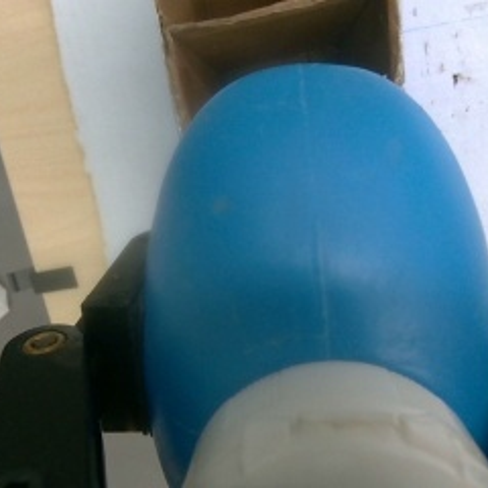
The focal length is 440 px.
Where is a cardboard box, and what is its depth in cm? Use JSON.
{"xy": [236, 25], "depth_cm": 18.9}
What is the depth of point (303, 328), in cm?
6.5
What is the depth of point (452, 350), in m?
0.067
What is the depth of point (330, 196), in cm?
7.0
